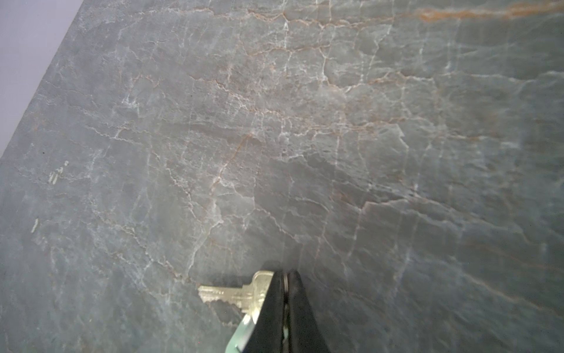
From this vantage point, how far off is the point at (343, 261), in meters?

0.092 meters

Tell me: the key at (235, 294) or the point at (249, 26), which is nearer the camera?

the key at (235, 294)

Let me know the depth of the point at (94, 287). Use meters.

0.152 meters

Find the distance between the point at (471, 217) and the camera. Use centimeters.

7.8 centimeters

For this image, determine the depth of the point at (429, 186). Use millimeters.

85 millimeters

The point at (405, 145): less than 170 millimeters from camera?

yes

